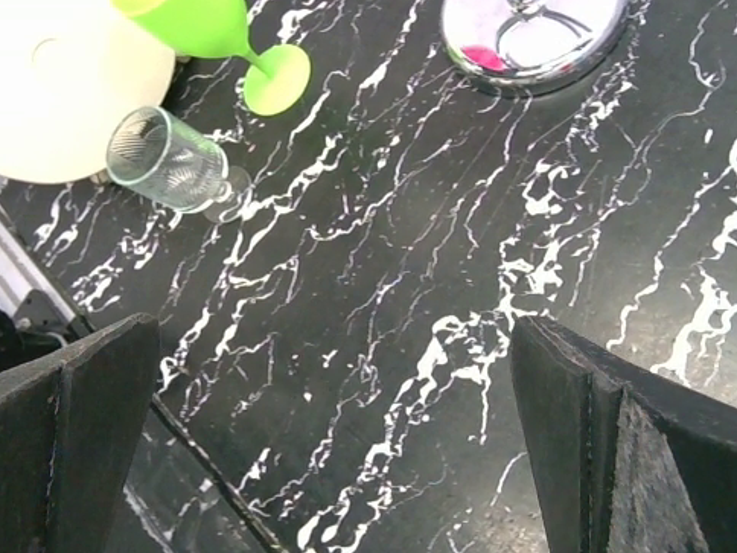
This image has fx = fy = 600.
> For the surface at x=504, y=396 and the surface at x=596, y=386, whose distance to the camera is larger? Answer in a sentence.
That would be the surface at x=504, y=396.
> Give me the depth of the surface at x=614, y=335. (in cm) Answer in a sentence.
The camera is 38.7 centimeters from the surface at x=614, y=335.
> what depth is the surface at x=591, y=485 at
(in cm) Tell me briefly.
About 10.2 centimeters from the camera.
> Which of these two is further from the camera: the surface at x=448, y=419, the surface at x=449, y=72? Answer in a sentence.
It's the surface at x=449, y=72.
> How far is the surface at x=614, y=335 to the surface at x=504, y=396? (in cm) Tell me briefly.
About 8.2 centimeters.
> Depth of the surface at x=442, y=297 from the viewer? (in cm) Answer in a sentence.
It's roughly 44.3 centimeters from the lens.
